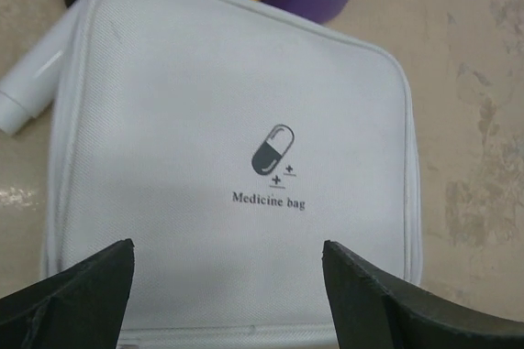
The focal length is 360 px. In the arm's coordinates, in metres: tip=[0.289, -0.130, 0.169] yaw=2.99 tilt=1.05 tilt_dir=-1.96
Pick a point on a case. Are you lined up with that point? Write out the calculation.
Case: pixel (232, 135)
Where the gripper would land if lowered vertically: (187, 248)
Error right in the image ≈ 0.025 m
Error up in the image ≈ 0.072 m
Image right, in the arm's axes = (cos(yaw), sin(yaw)) = (cos(2.99), sin(2.99)) = (-0.989, 0.151)
Image up, in the arm's axes = (-sin(yaw), cos(yaw)) = (-0.151, -0.989)
Move = error right × image right + error up × image up = 0.025 × (-0.989, 0.151) + 0.072 × (-0.151, -0.989) = (-0.036, -0.067) m
Target = tip + move = (0.289, -0.130) + (-0.036, -0.067) = (0.253, -0.197) m
Length of the move = √((-0.036)² + (-0.067)²) = 0.076 m
Lined up (within 0.02 m)? 0.076 ≥ 0.02, so no
